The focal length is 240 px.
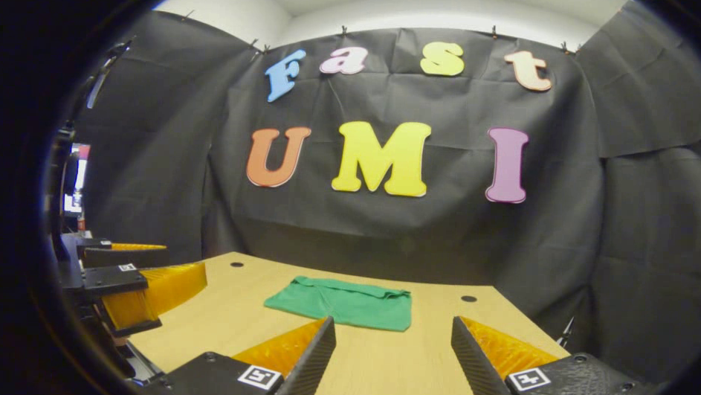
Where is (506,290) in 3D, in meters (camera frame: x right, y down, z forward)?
(0.572, 0.393, 0.684)

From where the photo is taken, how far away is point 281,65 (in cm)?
114.7

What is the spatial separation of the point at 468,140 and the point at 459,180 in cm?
18.7

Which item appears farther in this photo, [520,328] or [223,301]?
[223,301]

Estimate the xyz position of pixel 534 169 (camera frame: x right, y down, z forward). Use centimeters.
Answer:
(65.4, -13.2, 67.1)

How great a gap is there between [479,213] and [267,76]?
133.8cm

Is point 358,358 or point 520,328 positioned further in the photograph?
point 520,328

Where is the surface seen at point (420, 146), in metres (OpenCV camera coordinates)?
(0.251, -0.219, 0.834)

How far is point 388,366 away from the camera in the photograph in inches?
13.18

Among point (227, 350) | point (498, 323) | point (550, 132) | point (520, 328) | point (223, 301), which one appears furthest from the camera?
point (550, 132)

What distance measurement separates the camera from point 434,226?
2.560 feet

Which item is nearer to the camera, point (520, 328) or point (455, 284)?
point (520, 328)

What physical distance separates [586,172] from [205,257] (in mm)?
1777

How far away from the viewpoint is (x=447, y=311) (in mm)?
563

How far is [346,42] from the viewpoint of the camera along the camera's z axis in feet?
3.476

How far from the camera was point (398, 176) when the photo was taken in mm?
841

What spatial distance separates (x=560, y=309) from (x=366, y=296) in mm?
761

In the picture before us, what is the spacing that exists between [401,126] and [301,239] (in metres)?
0.632

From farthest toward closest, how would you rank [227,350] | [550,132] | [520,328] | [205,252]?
1. [205,252]
2. [550,132]
3. [520,328]
4. [227,350]

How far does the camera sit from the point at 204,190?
3.436 feet

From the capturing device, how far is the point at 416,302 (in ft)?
2.089

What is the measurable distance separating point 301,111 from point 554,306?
4.681 ft

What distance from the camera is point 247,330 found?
0.417 m
